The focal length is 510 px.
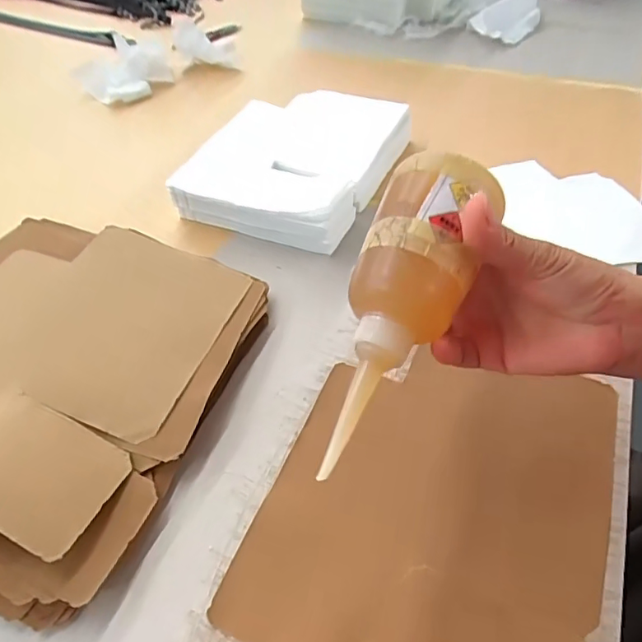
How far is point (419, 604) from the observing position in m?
0.279

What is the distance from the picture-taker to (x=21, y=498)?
28.6 cm

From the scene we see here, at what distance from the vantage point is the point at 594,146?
80.3cm

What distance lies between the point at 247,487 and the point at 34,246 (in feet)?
1.022

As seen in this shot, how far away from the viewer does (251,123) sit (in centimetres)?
59.1

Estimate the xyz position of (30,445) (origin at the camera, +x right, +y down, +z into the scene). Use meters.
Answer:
(-0.175, 0.075, 0.309)

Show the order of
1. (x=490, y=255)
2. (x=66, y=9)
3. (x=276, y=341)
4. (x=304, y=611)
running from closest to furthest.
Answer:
(x=490, y=255) < (x=304, y=611) < (x=276, y=341) < (x=66, y=9)

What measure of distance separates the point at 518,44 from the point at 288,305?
2.039 feet

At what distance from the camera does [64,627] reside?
0.902 feet

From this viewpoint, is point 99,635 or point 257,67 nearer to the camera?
point 99,635

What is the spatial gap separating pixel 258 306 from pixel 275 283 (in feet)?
0.147

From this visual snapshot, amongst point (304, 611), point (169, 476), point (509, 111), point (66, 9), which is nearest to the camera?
point (304, 611)

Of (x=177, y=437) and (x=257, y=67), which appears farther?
(x=257, y=67)

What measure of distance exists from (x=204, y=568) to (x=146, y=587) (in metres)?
0.033

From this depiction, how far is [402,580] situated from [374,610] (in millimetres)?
22

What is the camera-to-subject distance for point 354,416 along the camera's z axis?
0.241 m

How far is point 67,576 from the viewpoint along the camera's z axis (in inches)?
10.71

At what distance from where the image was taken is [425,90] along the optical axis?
76.3 cm

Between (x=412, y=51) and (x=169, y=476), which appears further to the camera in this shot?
(x=412, y=51)

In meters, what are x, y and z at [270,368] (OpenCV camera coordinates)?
(-0.039, 0.036, 0.390)

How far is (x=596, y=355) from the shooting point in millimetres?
274

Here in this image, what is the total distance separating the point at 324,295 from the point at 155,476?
0.669ft

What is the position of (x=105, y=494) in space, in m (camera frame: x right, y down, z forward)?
(-0.127, 0.103, 0.303)
